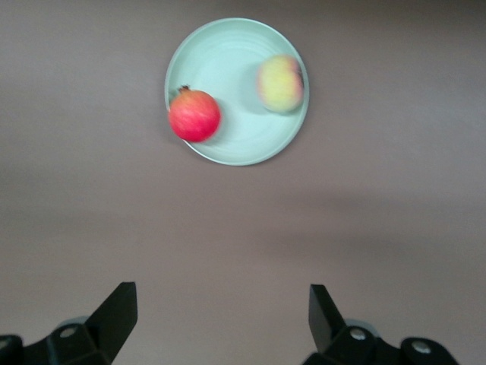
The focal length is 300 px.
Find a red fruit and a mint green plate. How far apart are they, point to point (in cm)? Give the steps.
Red fruit: at (194, 114), depth ~ 42.4 cm
Mint green plate: at (216, 61), depth ~ 48.0 cm
Offset across the image ~ 10.4 cm
Depth offset = 48.0 - 42.4 = 5.6 cm
Total distance = sqrt(offset across the image**2 + depth offset**2) = sqrt(10.4**2 + 5.6**2) = 11.8 cm
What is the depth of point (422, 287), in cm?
53.1
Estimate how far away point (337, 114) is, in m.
0.49
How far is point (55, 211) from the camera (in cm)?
53.7
